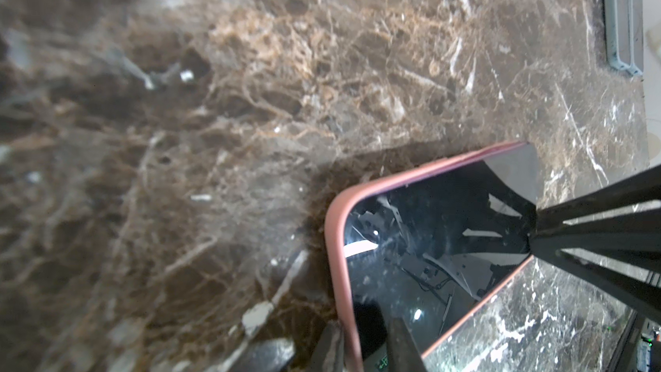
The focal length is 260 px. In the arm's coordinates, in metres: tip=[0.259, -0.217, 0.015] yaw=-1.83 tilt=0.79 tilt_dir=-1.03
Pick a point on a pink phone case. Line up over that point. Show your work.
Pink phone case: at (335, 244)
Where the gripper would land: (362, 338)
Error right in the picture ≈ -0.012 m
Error up in the picture ≈ 0.032 m
Picture right, in the arm's axes = (cos(yaw), sin(yaw)) = (cos(-1.83), sin(-1.83)) = (-0.256, -0.967)
Picture up, in the arm's axes = (-sin(yaw), cos(yaw)) = (0.967, -0.256)
Move = error right · picture right + error up · picture up = -0.012 · (-0.256, -0.967) + 0.032 · (0.967, -0.256) = (0.034, 0.003) m
New position = tip + move = (0.259, -0.217) + (0.034, 0.003) = (0.293, -0.214) m
Length of the move = √(0.034² + 0.003²) = 0.034 m
Lined up already (within 0.02 m)? 0.034 ≥ 0.02, so no
